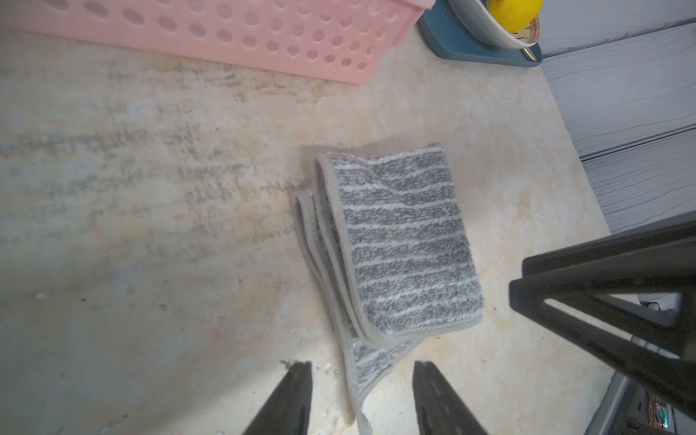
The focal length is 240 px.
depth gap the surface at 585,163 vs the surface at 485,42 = 146mm
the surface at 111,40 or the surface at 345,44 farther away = the surface at 345,44
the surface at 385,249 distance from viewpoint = 156mm
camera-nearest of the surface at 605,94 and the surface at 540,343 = the surface at 540,343
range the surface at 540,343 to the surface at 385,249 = 245mm
